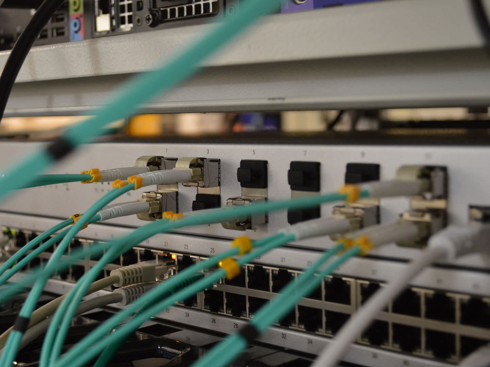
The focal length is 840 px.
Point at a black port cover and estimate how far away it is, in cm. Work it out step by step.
Position in the image: (362, 172)
Endpoints: (345, 174), (379, 170)
Span in pixels = √((379 - 345)² + (174 - 170)²) = 34 px
Physical span ≈ 1.3 cm
Distance = focal length × physical span / span in pixels = 840 × 1.3 / 34 = 32.1 cm
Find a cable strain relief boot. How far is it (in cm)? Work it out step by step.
Position in the image: (133, 292)
Endpoints: (116, 304), (155, 283)
Span in pixels = √((155 - 116)² + (304 - 283)²) = 44 px
Physical span ≈ 1.9 cm
Distance = focal length × physical span / span in pixels = 840 × 1.9 / 44 = 36.3 cm
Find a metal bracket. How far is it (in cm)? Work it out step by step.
Position in the image: (200, 171)
Endpoints: (176, 163), (219, 178)
Span in pixels = √((219 - 176)² + (178 - 163)²) = 46 px
Physical span ≈ 2.0 cm
Distance = focal length × physical span / span in pixels = 840 × 2.0 / 46 = 36.5 cm
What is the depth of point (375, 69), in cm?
30.0
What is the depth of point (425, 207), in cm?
30.6
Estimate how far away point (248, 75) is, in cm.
33.2
